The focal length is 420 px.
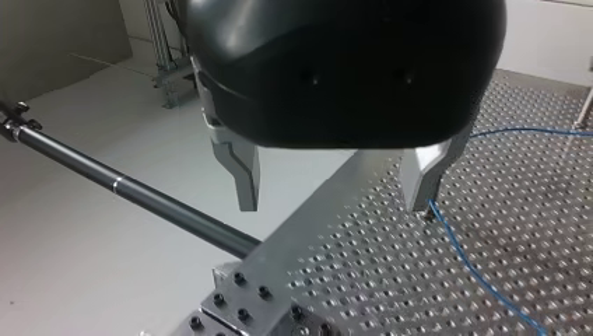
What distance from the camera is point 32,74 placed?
7.575ft

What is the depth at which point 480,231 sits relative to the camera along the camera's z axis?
0.47 meters

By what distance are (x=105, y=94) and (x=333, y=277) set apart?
223.1 centimetres

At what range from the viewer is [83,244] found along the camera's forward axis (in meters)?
1.50

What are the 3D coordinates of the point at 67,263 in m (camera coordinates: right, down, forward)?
(-0.781, 0.276, 1.427)

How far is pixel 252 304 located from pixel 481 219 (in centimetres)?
27.6

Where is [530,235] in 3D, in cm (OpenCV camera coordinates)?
(25.0, 5.9, 46.5)

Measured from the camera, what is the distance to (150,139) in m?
1.93

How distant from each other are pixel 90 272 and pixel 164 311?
322 mm

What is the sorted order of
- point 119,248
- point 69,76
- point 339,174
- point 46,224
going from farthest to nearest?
point 69,76, point 46,224, point 119,248, point 339,174

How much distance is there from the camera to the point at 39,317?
49.74 inches

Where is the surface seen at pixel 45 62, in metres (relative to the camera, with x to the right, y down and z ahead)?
(-1.404, -0.652, 2.337)

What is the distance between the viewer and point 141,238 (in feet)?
4.94

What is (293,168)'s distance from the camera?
1.72 m

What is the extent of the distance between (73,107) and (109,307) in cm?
131.6

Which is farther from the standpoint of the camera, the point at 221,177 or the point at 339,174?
the point at 221,177

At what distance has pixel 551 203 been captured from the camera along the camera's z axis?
0.51 metres

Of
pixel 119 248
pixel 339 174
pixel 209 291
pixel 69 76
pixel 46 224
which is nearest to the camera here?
pixel 339 174

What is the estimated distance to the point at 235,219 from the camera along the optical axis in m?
1.49

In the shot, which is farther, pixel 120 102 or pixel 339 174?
pixel 120 102

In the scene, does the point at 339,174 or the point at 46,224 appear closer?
the point at 339,174

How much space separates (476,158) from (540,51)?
2.366 ft

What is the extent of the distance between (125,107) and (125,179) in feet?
5.73
